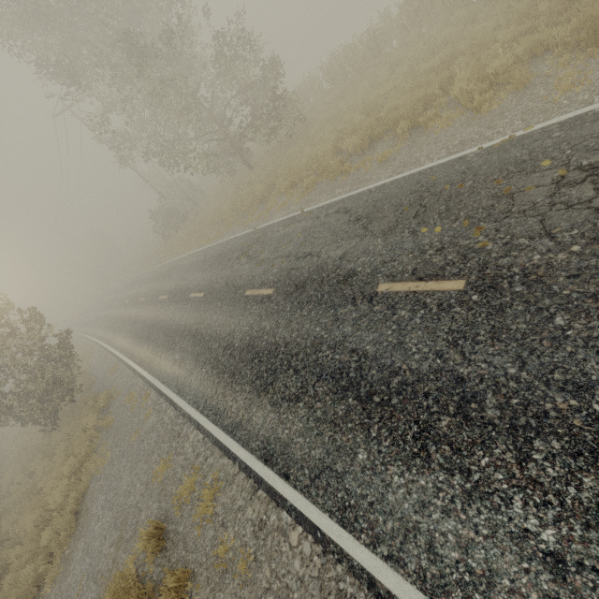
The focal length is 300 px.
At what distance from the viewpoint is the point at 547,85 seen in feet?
20.1

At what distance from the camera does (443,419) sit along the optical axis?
3.52 m

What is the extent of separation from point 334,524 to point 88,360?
2377cm

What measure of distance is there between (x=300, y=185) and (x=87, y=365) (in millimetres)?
19583

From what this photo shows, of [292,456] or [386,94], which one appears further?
[386,94]

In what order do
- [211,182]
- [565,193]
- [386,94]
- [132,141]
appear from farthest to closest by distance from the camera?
[211,182]
[132,141]
[386,94]
[565,193]

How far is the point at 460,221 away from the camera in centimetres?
516

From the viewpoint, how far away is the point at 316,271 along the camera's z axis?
730cm

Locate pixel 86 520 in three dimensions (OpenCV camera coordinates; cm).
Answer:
(-603, 626, 848)

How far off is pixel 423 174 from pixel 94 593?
11750 millimetres

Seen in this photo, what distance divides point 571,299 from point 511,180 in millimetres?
2637

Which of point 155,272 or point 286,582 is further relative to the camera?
point 155,272

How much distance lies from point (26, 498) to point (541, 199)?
741 inches

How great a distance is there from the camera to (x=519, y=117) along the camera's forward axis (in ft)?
20.1

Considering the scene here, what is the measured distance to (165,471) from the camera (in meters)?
7.12

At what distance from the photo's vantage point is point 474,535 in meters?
2.80

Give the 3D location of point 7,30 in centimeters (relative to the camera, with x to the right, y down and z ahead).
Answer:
(-1367, -1261, 1404)

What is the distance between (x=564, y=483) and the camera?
2590mm

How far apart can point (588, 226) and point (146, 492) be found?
31.7 ft

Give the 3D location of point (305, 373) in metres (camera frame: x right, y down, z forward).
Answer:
(0.11, 1.37, 5.52)

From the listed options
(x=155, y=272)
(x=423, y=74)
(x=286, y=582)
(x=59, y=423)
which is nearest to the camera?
(x=286, y=582)
